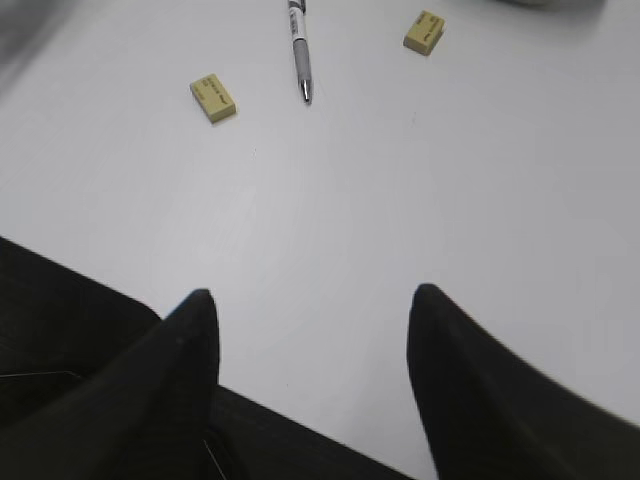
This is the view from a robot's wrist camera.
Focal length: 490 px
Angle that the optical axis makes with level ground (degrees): 70
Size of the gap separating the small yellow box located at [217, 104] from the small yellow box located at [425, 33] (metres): 0.148
